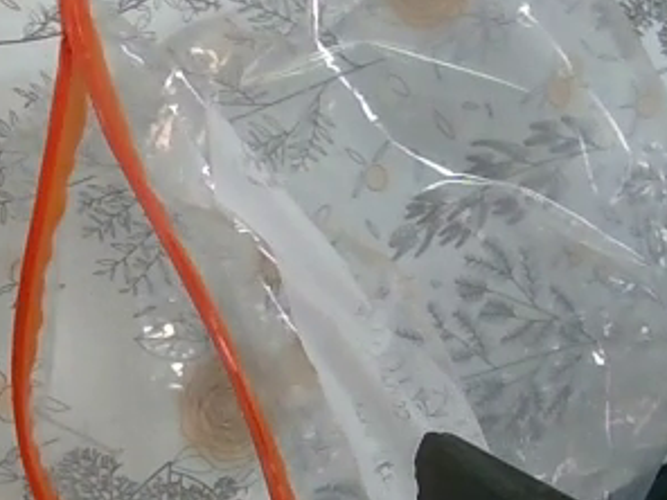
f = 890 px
Pick the farther one: the spot at 454,100 or the spot at 10,41.
the spot at 454,100

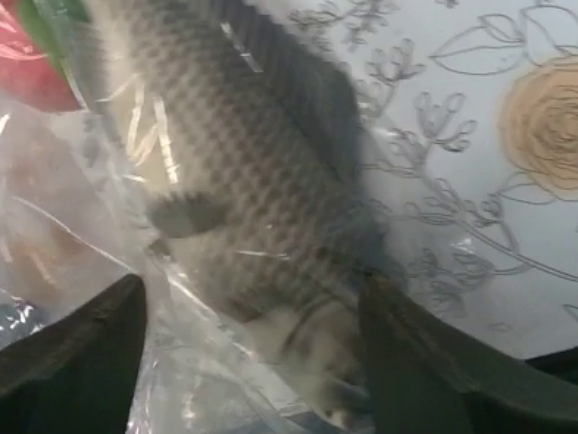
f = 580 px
Pick the farther one: the spot at 515,150 or the spot at 381,333.
the spot at 515,150

